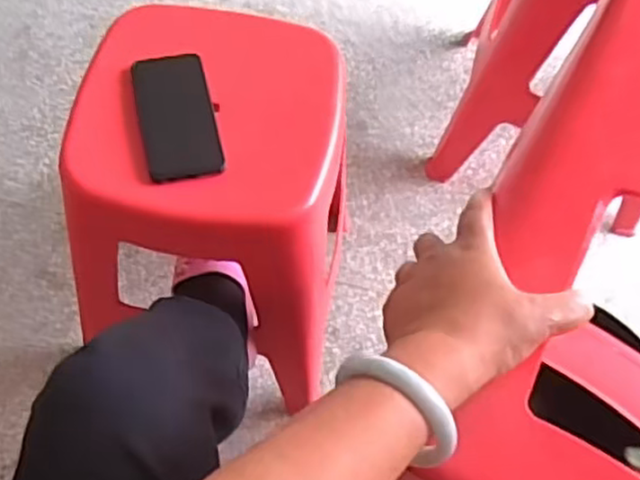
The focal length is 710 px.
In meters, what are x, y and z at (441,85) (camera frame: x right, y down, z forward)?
(0.228, -0.293, 1.401)

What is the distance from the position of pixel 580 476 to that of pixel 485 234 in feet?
0.523

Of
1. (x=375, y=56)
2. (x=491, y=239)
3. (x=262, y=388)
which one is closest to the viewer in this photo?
(x=491, y=239)

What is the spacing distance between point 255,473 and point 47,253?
951 mm

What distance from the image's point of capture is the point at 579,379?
77.1 cm

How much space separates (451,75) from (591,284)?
47.0 centimetres

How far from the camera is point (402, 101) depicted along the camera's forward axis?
53.78 inches

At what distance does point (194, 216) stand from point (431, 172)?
2.208 feet

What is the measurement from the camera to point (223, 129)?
0.745 m

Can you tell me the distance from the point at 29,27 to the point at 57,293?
579 millimetres

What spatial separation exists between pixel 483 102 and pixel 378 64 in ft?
0.932

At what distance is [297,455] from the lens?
0.320m

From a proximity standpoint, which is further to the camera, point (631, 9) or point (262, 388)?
point (262, 388)

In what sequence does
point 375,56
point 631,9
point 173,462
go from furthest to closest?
point 375,56 → point 631,9 → point 173,462

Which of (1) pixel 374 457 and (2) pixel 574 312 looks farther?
(2) pixel 574 312

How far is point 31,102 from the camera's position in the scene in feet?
4.247

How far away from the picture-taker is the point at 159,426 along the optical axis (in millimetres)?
418

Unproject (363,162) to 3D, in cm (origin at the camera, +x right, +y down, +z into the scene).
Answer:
(7.6, -13.9, 130.1)

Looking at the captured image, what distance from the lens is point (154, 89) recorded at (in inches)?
29.74

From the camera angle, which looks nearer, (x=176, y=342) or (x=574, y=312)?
(x=574, y=312)

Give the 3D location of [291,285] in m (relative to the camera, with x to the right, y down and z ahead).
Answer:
(-0.033, 0.052, 0.808)

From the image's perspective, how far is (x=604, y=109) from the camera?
519 millimetres

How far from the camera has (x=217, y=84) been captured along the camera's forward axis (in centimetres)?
77.2
